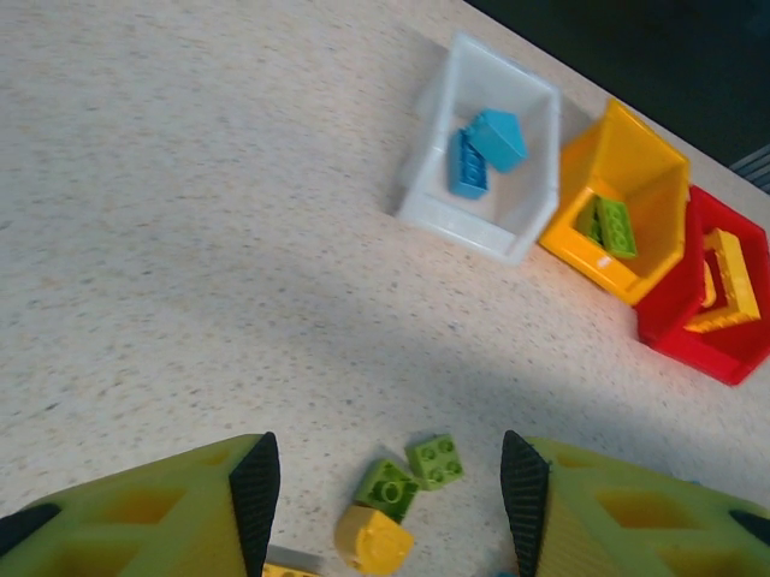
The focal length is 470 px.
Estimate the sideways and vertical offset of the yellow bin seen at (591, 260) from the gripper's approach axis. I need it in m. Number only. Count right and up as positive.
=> 0.191, -0.108
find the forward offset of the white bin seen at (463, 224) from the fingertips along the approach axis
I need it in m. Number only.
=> 0.308
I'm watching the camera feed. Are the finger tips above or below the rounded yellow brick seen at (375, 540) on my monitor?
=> above
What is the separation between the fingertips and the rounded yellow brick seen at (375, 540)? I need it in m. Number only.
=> 0.213
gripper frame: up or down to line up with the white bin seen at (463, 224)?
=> down
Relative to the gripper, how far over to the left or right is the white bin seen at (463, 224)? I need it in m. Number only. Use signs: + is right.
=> 0.059
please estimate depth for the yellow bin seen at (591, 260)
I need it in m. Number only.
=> 0.450
